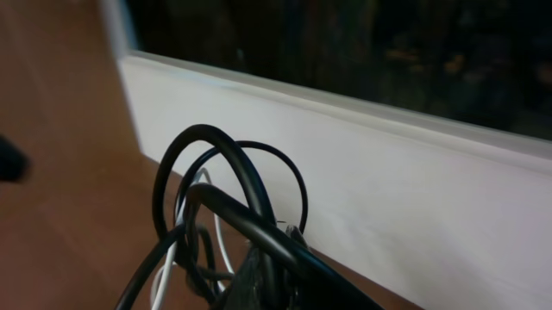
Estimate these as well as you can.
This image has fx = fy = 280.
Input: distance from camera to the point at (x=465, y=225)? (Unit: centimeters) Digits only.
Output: 44.0
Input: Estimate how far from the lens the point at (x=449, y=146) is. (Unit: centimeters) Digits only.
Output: 41.2
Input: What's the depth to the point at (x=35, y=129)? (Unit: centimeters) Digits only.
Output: 77.4
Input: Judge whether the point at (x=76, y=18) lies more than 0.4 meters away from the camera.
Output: Yes.
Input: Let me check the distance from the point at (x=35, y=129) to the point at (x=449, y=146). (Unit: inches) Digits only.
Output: 39.2
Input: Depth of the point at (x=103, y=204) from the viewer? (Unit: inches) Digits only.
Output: 32.5
